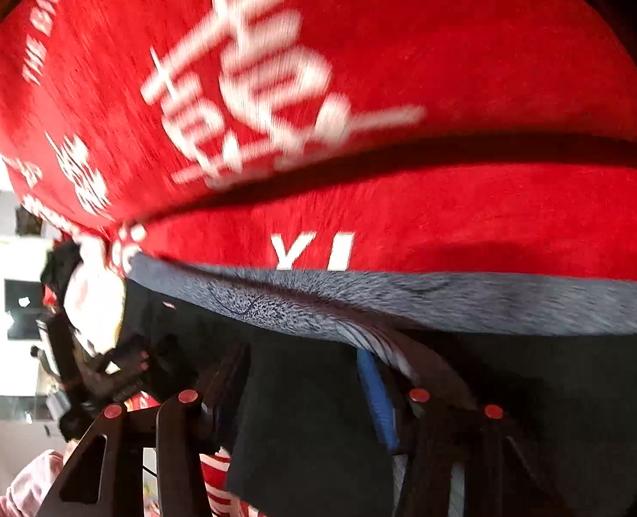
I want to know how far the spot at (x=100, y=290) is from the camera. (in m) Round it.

roughly 0.64 metres

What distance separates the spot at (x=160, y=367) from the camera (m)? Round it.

roughly 0.23 metres

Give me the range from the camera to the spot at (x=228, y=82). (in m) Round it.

roughly 0.10 metres

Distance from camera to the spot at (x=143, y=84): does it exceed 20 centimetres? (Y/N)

N

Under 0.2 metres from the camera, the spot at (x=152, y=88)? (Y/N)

Y

